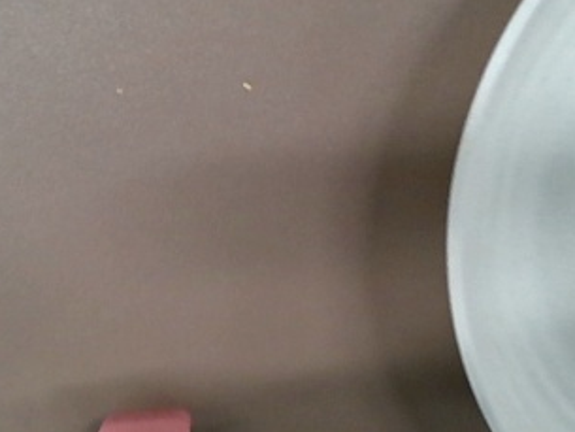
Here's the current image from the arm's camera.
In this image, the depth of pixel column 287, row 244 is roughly eight inches.
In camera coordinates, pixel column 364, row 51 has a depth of eight inches.
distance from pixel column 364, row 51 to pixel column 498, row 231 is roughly two inches
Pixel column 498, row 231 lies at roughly seven inches from the camera.
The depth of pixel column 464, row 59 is eight inches.
